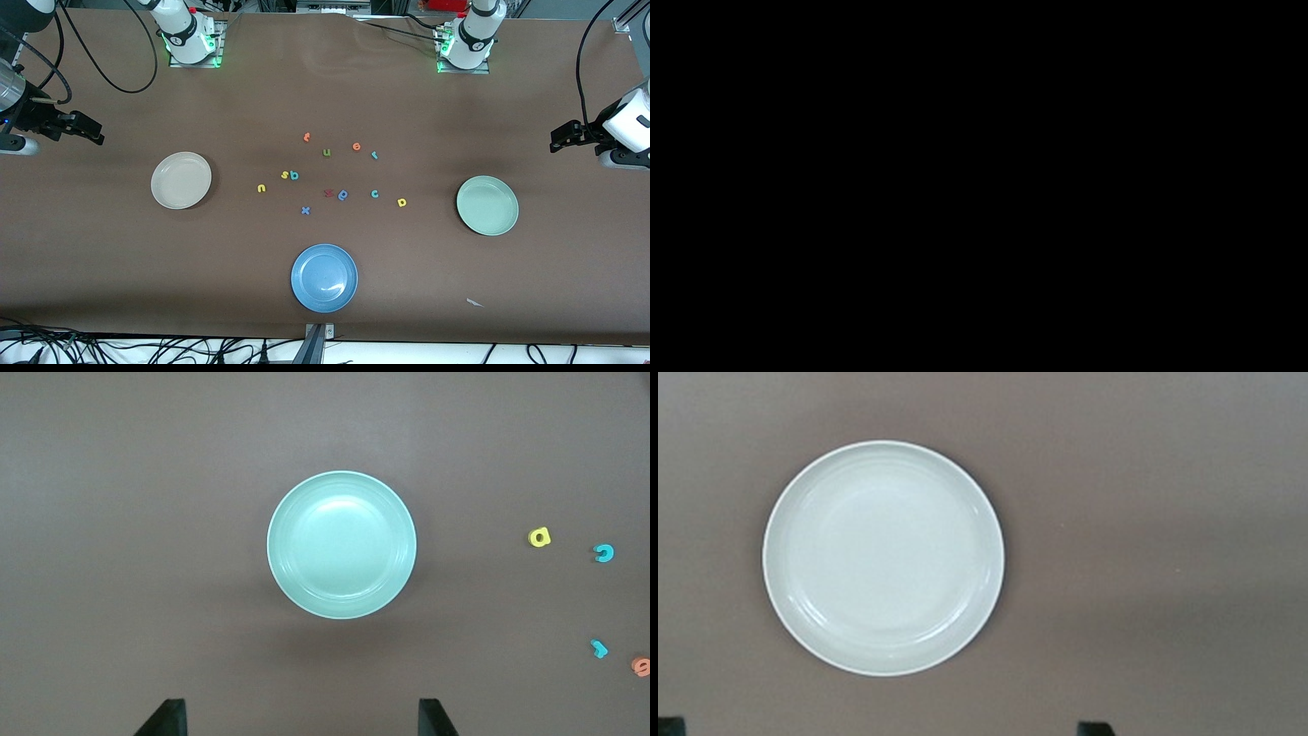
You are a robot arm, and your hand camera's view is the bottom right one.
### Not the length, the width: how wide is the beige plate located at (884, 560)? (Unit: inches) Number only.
8

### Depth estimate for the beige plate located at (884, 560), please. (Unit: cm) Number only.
57

